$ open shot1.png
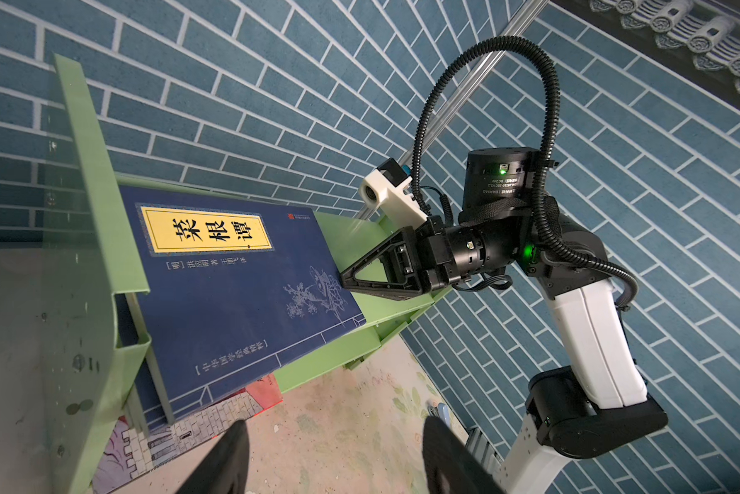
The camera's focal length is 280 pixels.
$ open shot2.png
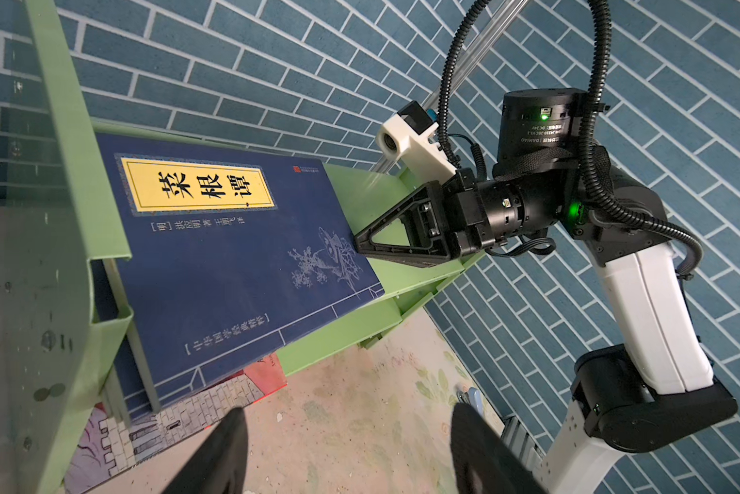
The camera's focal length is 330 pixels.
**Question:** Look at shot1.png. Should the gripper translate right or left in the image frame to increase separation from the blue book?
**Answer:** Right

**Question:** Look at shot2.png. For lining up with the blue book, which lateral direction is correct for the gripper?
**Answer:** Left

